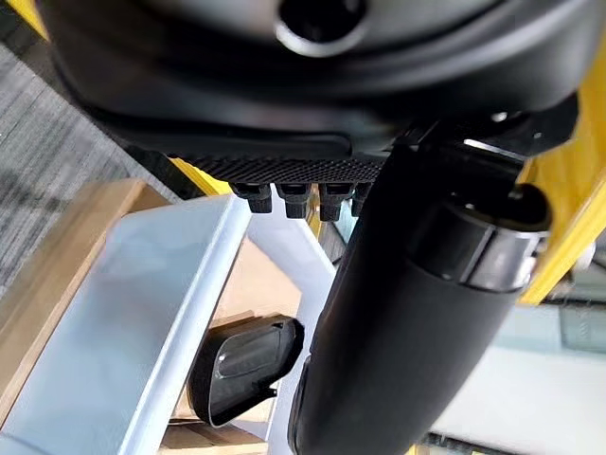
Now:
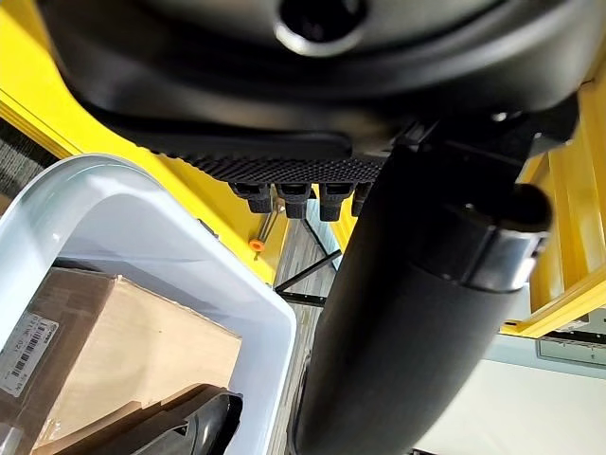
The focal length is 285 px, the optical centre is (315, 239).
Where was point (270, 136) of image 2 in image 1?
on the gripper
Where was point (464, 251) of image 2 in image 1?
on the gripper
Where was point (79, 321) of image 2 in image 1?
hidden
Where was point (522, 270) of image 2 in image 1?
on the gripper
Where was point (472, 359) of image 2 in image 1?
on the gripper
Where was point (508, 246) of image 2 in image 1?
on the gripper
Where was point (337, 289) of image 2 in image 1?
on the gripper
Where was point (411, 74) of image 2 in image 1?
on the gripper
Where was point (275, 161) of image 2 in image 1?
on the gripper
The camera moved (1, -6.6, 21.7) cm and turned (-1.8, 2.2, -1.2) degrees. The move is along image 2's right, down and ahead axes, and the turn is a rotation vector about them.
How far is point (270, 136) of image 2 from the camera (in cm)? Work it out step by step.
Match in image 1: it moves with the camera, so can't triangulate
Estimated depth ≈ 5.8 cm
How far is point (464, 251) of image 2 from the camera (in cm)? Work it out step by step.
Match in image 1: it moves with the camera, so can't triangulate
Estimated depth ≈ 5.1 cm
